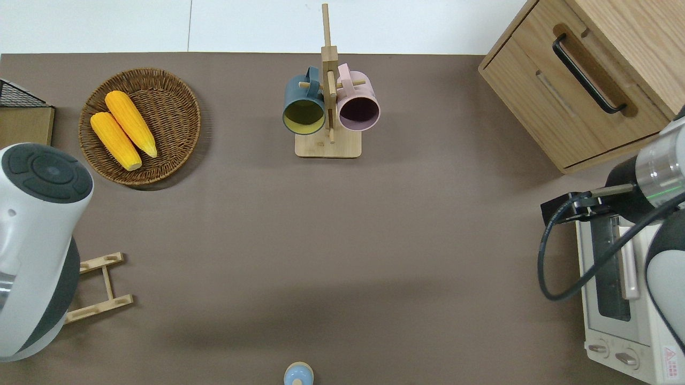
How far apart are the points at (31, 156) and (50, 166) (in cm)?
1.5
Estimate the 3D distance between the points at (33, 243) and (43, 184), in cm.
4.9
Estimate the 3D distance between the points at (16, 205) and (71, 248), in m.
0.07
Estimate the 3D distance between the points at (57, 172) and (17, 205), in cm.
4.2
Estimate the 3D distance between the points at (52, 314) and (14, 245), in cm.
6.7
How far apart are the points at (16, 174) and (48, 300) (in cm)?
10.7
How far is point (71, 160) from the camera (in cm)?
35.0
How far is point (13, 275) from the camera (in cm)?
29.3
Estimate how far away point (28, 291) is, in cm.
29.8
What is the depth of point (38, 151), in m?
0.33
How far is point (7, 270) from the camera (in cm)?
29.0
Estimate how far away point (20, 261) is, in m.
0.30
